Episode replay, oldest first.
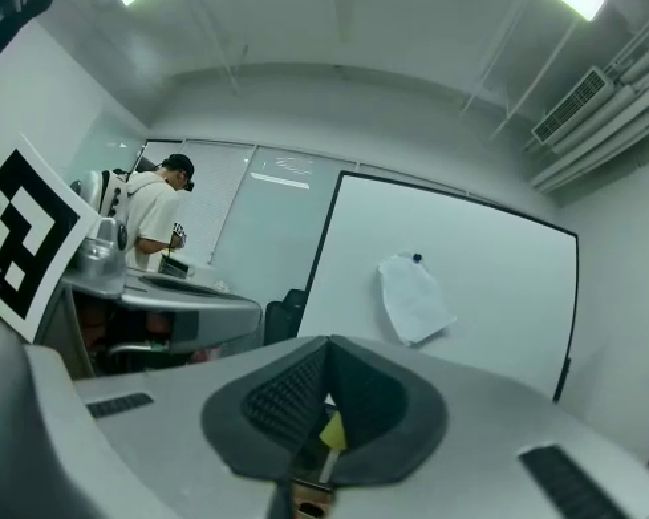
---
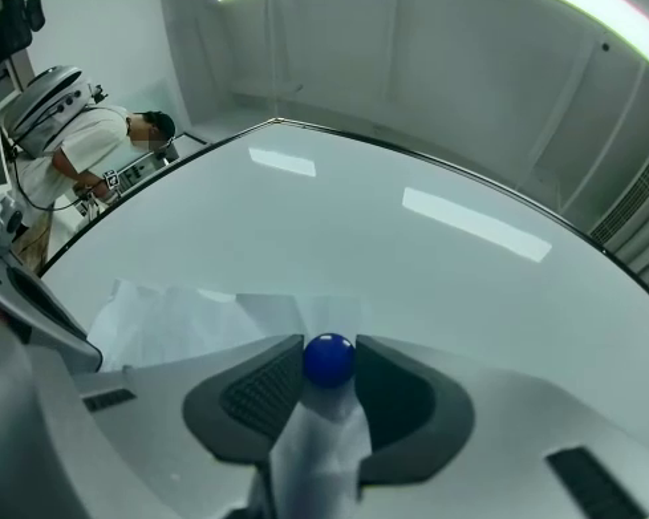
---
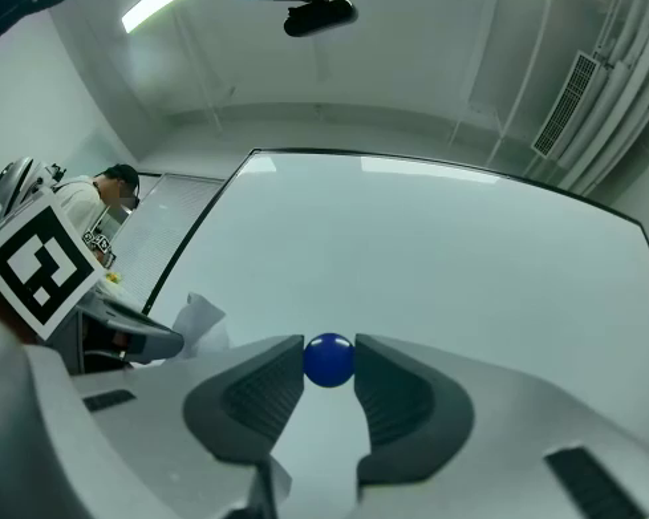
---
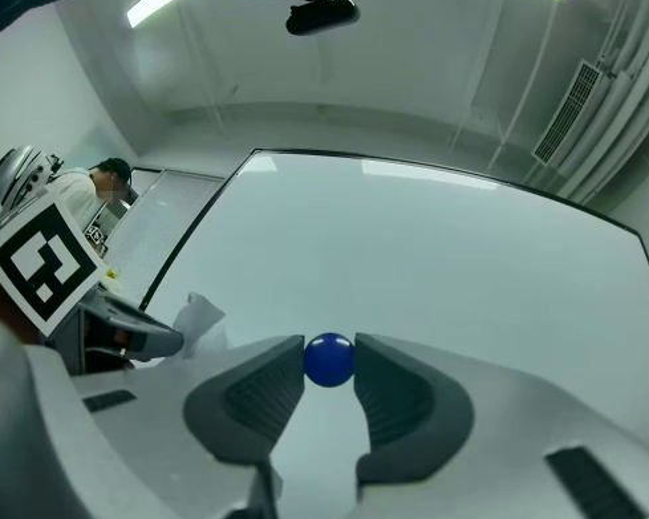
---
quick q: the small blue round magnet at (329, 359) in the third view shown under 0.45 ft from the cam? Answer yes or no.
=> Yes.
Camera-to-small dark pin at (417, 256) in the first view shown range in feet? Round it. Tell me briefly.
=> Around 2 ft.
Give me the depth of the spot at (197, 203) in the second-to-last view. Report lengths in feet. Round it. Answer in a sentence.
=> The spot at (197, 203) in the second-to-last view sits about 5 ft away.
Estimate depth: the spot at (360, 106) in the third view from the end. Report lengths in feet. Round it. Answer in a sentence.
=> The spot at (360, 106) in the third view from the end sits about 6 ft away.
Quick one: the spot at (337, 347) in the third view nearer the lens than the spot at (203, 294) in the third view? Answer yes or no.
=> Yes.
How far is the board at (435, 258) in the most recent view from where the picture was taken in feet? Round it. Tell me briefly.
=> Estimated at 1 ft.
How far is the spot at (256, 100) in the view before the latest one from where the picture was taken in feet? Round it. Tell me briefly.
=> Looks like 6 ft.
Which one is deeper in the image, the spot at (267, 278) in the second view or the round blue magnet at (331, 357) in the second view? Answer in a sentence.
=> The spot at (267, 278) in the second view is the more distant one.
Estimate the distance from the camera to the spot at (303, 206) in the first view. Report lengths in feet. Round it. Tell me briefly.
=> I'd estimate 6 ft.
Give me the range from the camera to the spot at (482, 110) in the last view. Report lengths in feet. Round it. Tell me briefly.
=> 4 ft from the camera.
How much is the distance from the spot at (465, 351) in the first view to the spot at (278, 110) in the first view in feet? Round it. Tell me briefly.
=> Around 8 ft, point to point.
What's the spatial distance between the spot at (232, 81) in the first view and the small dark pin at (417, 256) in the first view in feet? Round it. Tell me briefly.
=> It's about 10 ft.
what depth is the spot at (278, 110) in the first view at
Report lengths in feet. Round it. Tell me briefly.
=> Looks like 6 ft.
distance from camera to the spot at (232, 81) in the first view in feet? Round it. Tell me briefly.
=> That's 6 ft.
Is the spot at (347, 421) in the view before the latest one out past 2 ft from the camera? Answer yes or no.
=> No.
